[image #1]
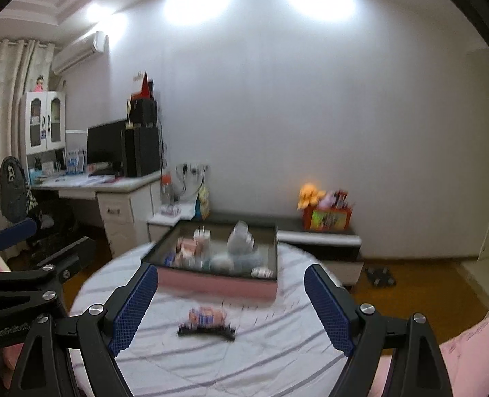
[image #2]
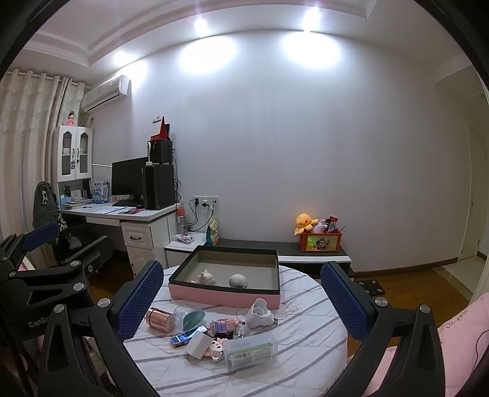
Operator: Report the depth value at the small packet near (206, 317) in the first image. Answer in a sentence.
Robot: The small packet near (206, 317) in the first image sits 0.28 m from the camera.
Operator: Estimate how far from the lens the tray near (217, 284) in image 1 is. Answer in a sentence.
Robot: Seen from the camera, the tray near (217, 284) in image 1 lies at a depth of 0.37 m.
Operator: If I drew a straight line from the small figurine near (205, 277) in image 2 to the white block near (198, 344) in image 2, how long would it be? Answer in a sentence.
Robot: The 3D distance between the small figurine near (205, 277) in image 2 and the white block near (198, 344) in image 2 comes to 0.22 m.
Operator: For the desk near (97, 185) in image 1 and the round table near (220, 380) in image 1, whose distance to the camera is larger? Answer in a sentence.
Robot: Comparing the desk near (97, 185) in image 1 with the round table near (220, 380) in image 1, the object at greater depth is the desk.
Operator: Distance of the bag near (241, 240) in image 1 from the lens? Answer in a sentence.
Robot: The estimated depth of the bag near (241, 240) in image 1 from the camera is 0.45 m.
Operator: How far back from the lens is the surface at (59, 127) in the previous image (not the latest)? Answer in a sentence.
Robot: The estimated depth of the surface at (59, 127) in the previous image (not the latest) from the camera is 1.60 m.
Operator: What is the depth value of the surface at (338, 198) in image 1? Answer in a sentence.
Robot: The surface at (338, 198) in image 1 is at a depth of 1.44 m.
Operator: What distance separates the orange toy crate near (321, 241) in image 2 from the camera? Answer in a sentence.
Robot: The orange toy crate near (321, 241) in image 2 is at a depth of 1.36 m.
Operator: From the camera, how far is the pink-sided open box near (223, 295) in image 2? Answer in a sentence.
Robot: Relative to the camera, the pink-sided open box near (223, 295) in image 2 sits at a depth of 0.41 m.
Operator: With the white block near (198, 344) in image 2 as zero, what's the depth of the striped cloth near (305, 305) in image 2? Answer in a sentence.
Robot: The striped cloth near (305, 305) in image 2 is more remote from the camera than the white block near (198, 344) in image 2 by 0.14 m.
